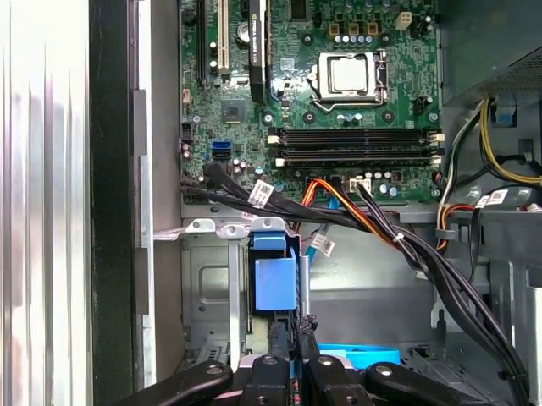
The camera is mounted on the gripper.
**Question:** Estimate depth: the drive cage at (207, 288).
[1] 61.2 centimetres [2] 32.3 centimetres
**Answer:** 2

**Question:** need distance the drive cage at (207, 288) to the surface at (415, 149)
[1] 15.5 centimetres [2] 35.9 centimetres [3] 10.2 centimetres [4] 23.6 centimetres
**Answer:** 4

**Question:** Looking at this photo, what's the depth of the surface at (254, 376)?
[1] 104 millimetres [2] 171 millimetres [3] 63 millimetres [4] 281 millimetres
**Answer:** 1

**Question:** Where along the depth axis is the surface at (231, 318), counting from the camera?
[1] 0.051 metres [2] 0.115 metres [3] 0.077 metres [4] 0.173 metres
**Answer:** 4

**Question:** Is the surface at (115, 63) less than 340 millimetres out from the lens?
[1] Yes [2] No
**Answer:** 1

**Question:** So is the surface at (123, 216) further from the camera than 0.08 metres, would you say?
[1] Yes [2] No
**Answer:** 1

